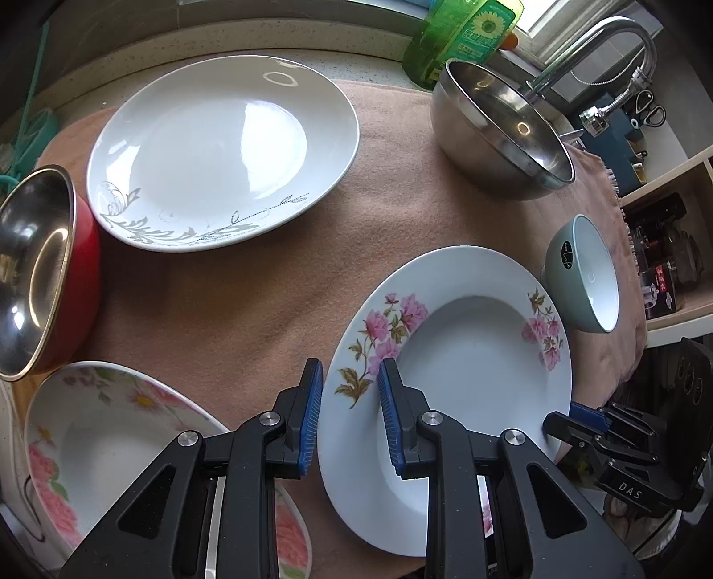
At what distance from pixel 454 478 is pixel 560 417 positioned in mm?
162

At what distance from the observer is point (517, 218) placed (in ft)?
0.725

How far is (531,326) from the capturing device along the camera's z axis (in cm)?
16.7

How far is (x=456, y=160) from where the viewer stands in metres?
0.188

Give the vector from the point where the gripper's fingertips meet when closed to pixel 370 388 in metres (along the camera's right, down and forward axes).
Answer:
(0.009, 0.009, -0.007)

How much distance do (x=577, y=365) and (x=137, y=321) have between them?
38.1cm

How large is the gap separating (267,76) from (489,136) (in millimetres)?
171

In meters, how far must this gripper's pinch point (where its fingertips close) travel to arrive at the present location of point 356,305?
0.040

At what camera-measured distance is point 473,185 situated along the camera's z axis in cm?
20.8

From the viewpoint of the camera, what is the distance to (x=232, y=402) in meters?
0.126

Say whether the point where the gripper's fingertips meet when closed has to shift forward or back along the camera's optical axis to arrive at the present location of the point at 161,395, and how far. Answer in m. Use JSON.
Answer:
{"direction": "back", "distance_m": 0.040}

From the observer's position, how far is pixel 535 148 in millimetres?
194

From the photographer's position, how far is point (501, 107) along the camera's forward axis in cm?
19.0

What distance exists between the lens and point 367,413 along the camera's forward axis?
0.397 ft

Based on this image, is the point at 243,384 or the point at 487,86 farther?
the point at 487,86

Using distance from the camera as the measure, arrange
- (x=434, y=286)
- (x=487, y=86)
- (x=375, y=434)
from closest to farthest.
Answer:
(x=375, y=434) → (x=434, y=286) → (x=487, y=86)

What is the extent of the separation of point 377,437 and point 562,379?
161 millimetres

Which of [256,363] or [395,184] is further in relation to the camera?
[395,184]

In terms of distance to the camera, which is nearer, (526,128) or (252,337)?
(252,337)

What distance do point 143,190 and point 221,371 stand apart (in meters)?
0.125

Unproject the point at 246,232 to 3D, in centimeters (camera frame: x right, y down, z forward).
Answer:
(-4.7, -2.8, 11.4)

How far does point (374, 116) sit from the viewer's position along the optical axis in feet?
0.657

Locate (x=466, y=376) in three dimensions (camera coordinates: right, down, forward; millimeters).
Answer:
(72, 51, 157)

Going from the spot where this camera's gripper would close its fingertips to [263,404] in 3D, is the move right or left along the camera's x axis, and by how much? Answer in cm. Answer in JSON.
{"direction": "left", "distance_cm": 4.6}

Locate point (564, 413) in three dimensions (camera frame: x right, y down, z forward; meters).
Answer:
(0.173, 0.096, 0.157)

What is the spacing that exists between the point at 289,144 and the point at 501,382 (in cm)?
22.4

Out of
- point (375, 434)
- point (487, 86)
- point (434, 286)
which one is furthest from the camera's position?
point (487, 86)
